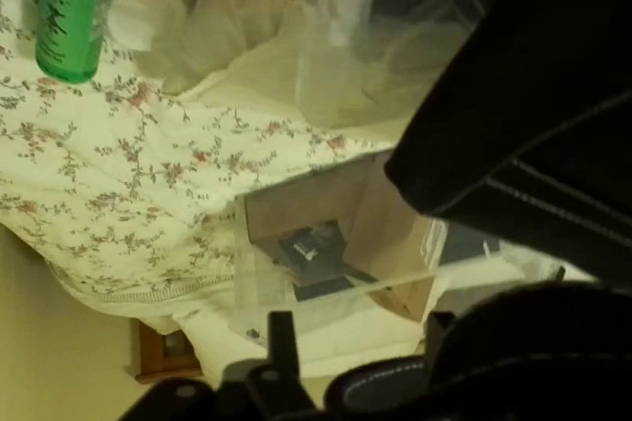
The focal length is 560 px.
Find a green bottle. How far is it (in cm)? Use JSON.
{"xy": [70, 37], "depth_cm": 59.2}
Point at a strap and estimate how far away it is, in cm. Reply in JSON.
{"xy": [532, 365], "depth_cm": 12.4}
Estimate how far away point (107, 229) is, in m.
1.017
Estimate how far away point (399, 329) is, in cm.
121.0
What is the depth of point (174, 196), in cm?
96.9
